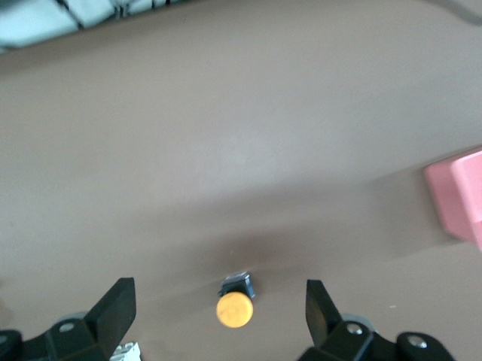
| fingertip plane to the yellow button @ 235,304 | 13.9 centimetres |
